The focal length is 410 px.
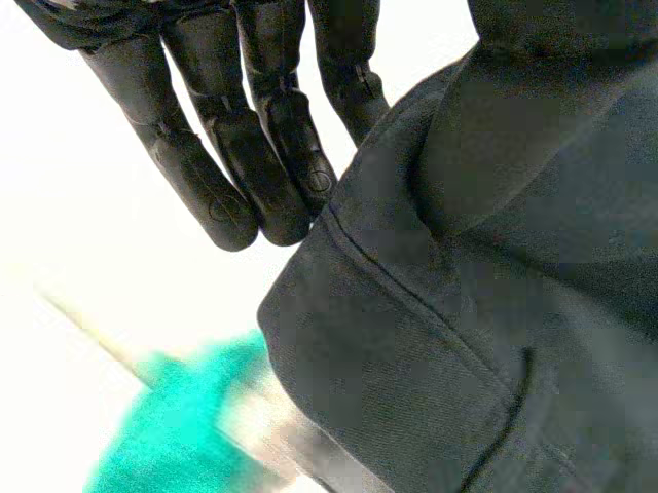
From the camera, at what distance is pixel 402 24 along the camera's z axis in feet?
2.004

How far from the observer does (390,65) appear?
62.0 centimetres

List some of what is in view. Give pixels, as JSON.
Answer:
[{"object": "green cloth", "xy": [176, 421]}]
